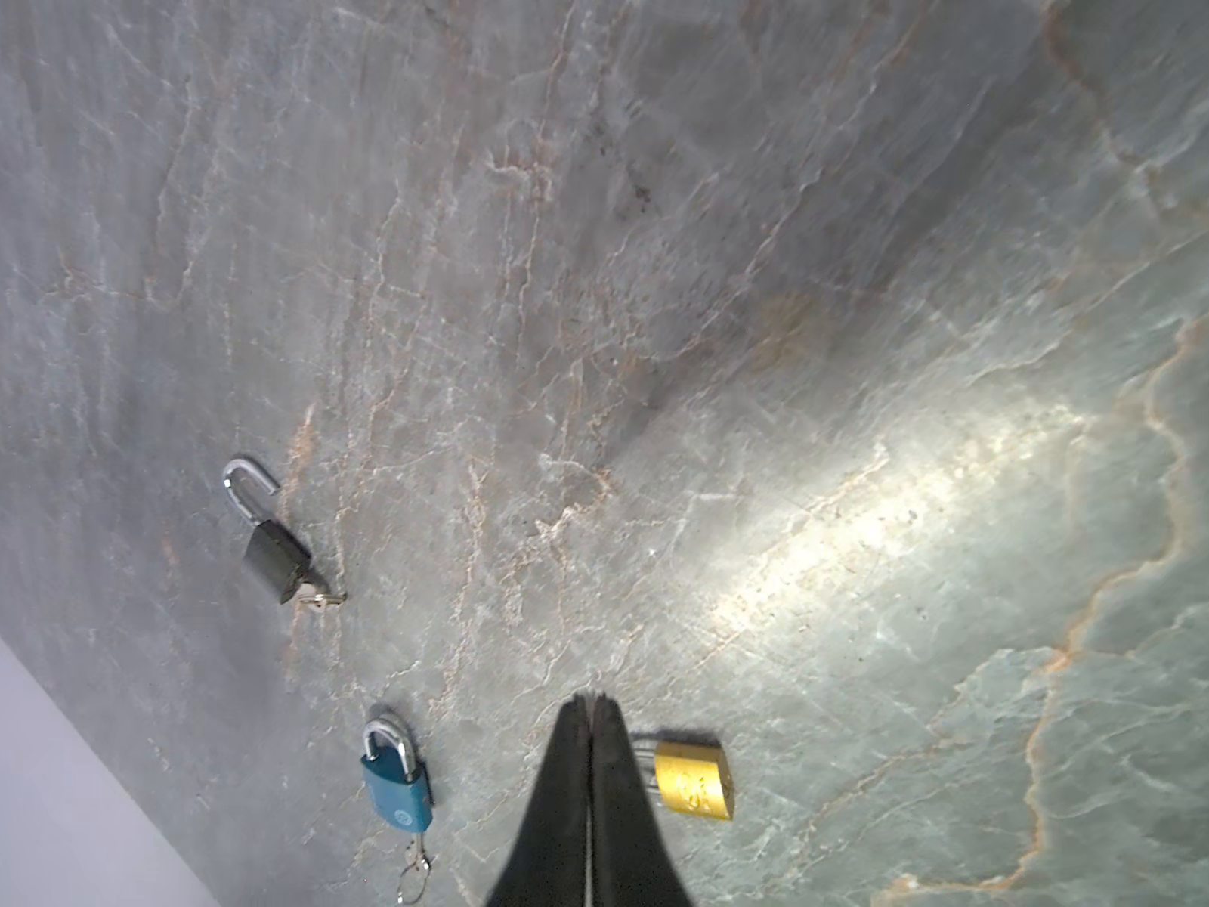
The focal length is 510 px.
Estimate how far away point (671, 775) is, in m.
0.18
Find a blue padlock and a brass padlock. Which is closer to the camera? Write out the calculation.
Blue padlock: pixel (395, 776), depth ≈ 26.5 cm
Brass padlock: pixel (682, 769), depth ≈ 18.4 cm
Depths: 18.4 < 26.5
Closer: brass padlock
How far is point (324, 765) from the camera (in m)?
0.32
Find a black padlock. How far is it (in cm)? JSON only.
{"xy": [279, 561], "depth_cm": 24.8}
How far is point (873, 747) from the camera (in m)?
0.16
